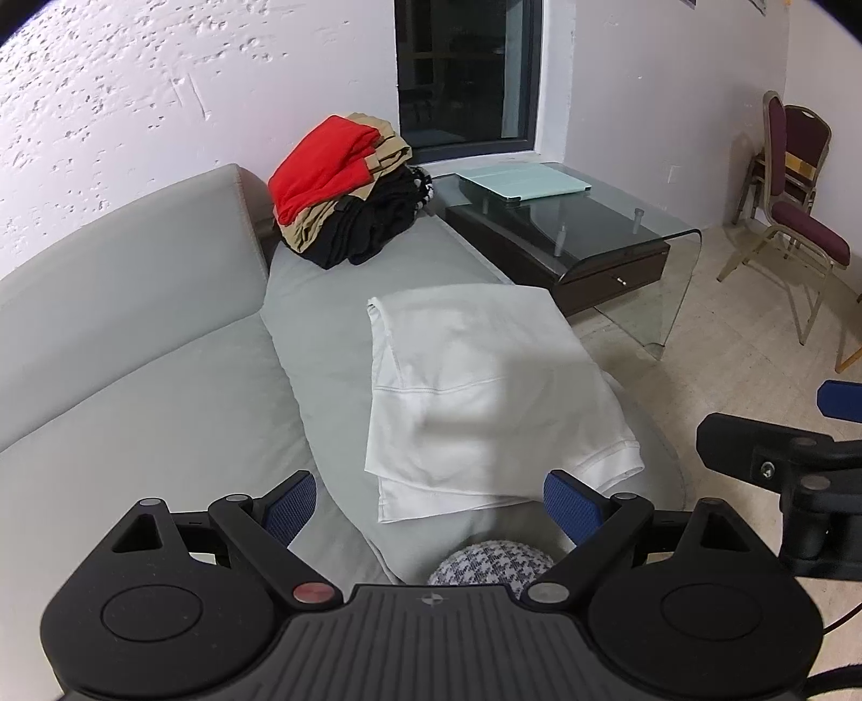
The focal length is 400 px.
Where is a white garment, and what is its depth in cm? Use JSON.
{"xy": [489, 395], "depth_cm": 35.5}
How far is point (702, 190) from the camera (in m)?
1.34
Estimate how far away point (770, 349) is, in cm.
96.9
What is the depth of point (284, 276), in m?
0.54
